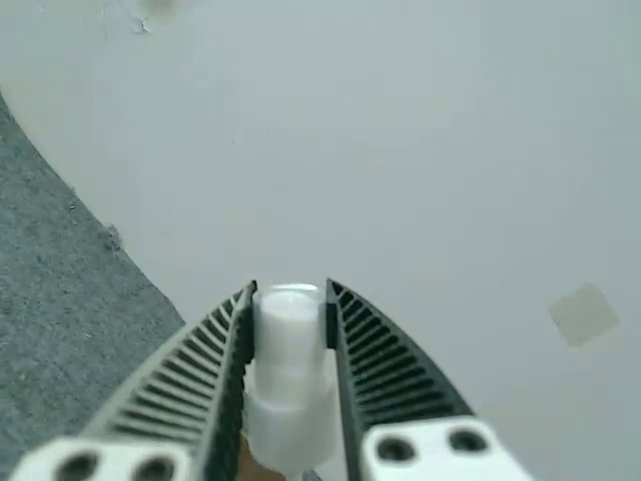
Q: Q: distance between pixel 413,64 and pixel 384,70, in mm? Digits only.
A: 25
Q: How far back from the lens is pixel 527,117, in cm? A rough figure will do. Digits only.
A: 40
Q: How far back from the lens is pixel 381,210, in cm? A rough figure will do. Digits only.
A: 42
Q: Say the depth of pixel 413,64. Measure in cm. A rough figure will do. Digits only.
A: 39
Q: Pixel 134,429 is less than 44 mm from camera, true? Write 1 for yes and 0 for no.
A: 0
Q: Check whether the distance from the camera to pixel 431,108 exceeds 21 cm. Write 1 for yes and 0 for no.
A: 1
